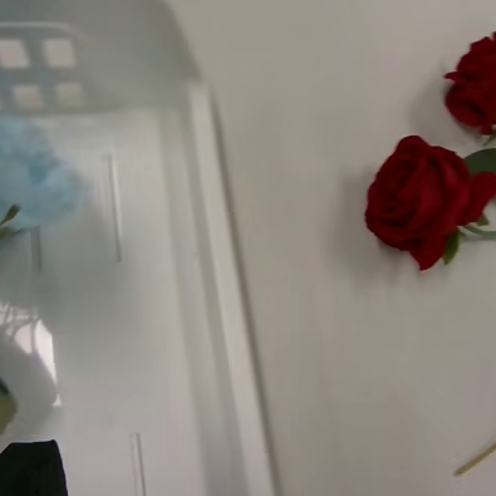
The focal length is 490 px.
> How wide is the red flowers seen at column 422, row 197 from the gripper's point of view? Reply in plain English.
I'd estimate 6.9 cm.
